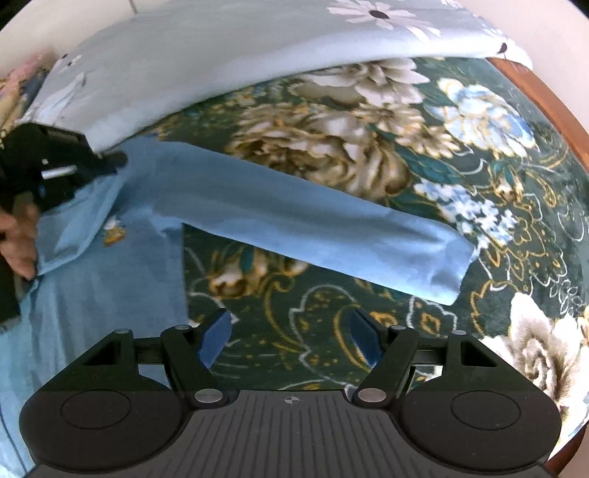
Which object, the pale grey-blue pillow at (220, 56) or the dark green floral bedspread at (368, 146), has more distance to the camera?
the pale grey-blue pillow
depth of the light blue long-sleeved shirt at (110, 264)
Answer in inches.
approx. 11.4 in
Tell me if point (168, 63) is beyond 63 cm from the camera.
no
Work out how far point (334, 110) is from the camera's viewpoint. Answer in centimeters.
approx. 34.5 cm
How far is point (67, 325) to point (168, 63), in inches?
approx. 19.1 in
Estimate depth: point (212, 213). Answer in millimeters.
approx. 266 mm
